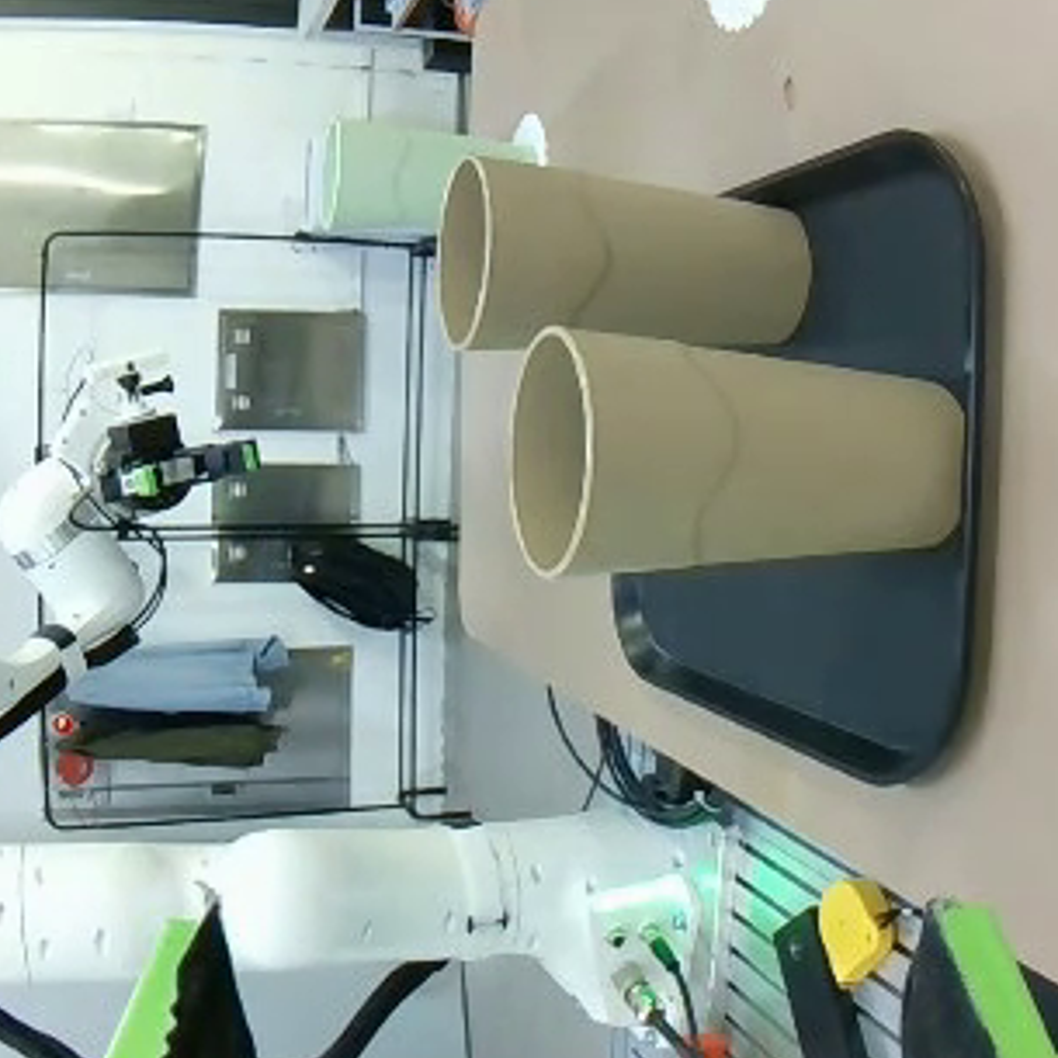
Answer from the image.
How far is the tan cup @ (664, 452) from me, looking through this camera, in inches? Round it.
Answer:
16
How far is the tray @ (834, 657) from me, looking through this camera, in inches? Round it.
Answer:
22
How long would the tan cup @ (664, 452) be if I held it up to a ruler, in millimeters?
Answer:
168
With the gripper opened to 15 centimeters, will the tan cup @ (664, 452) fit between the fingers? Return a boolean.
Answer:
True
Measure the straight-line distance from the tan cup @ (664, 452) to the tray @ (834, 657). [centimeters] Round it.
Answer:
19
